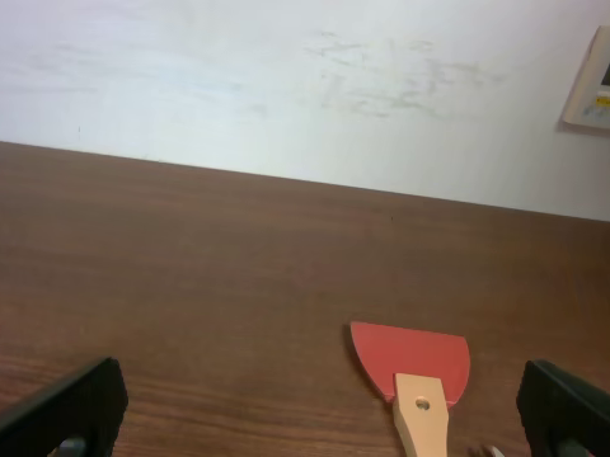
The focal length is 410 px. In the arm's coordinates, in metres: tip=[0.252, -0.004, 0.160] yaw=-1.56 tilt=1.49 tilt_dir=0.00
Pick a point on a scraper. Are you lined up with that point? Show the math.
Scraper: at (414, 366)
Where the gripper would land if lowered straight down: below the image
Gap right in the image ≈ 0.095 m
Gap up in the image ≈ 0.157 m
Image right, in the arm's axes = (cos(yaw), sin(yaw)) = (cos(-1.56), sin(-1.56)) = (0.011, -1.000)
Image up, in the arm's axes = (-sin(yaw), cos(yaw)) = (1.000, 0.011)
Move = gap right × image right + gap up × image up = 0.095 × (0.011, -1.000) + 0.157 × (1.000, 0.011) = (0.158, -0.093) m
Goal = tip + move = (0.252, -0.004) + (0.158, -0.093) = (0.410, -0.097) m
Distance to move = √(0.158² + (-0.093)²) = 0.183 m
Lined up (within 0.02 m)? 0.183 ≥ 0.02, so no
